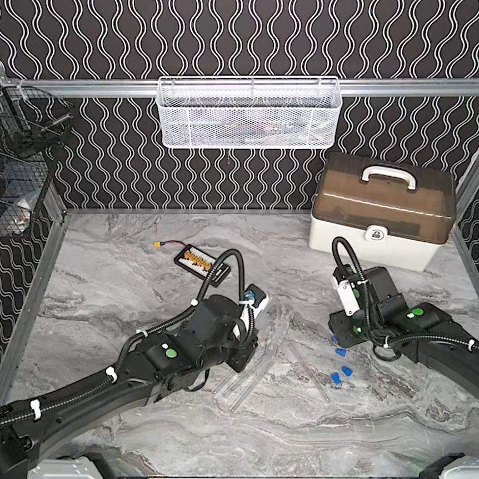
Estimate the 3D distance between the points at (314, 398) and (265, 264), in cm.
37.0
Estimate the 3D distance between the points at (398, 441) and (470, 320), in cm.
37.2
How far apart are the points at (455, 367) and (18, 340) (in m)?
0.951
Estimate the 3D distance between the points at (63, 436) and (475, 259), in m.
1.137
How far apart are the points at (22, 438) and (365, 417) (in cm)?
67.0
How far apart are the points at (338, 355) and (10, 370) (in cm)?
76.4
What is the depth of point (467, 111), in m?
1.019
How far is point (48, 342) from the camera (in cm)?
97.1
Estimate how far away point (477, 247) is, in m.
1.152
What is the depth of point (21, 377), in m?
0.917
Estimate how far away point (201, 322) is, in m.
0.605
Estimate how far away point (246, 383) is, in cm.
90.3
